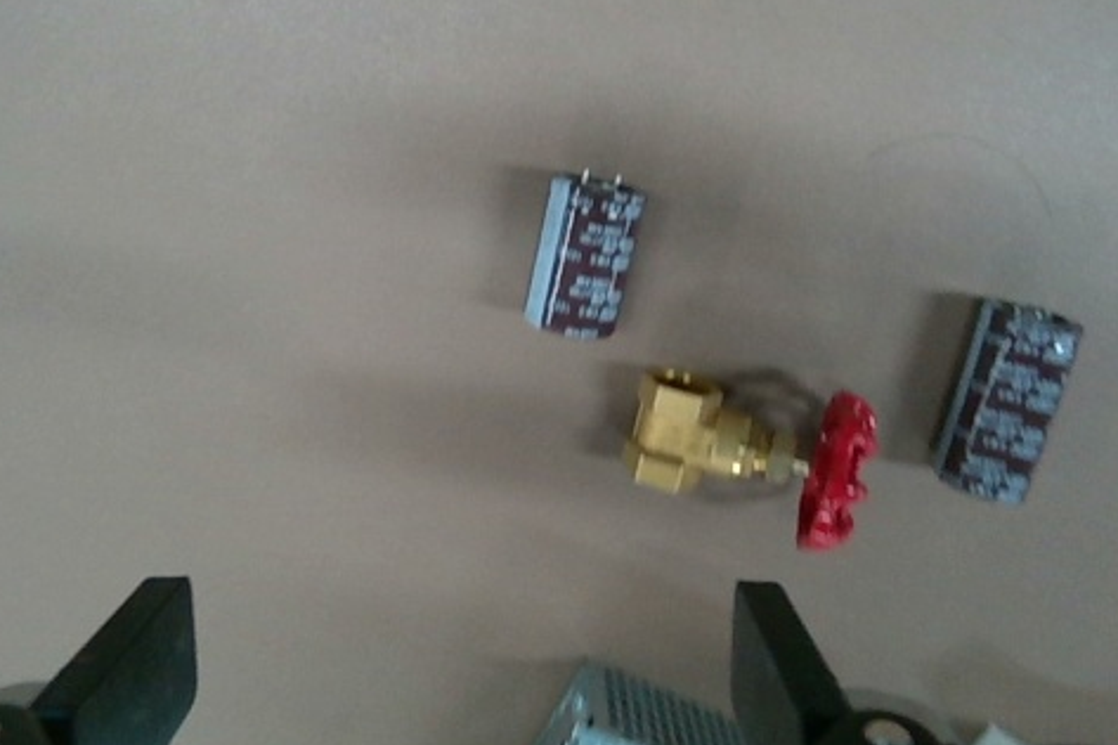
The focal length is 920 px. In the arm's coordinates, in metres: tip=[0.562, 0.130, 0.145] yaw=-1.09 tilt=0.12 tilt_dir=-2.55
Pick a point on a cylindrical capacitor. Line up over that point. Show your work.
Cylindrical capacitor: pixel (594, 214)
Spot straight below the gripper: (484, 378)
Offset right in the picture ≈ 0.035 m
Offset up in the picture ≈ 0.060 m
Picture right, in the arm's axes = (cos(yaw), sin(yaw)) = (cos(-1.09), sin(-1.09)) = (0.462, -0.887)
Picture up, in the arm's axes = (-sin(yaw), cos(yaw)) = (0.887, 0.462)
Move = offset right * picture right + offset up * picture up = 0.035 * (0.462, -0.887) + 0.060 * (0.887, 0.462) = (0.069, -0.003) m
Goal = tip + move = (0.562, 0.130) + (0.069, -0.003) = (0.631, 0.127) m
Distance to move = sqrt(0.069^2 + (-0.003)^2) = 0.069 m
Lined up to begin with (within 0.02 m)? 0.069 >= 0.02, so no
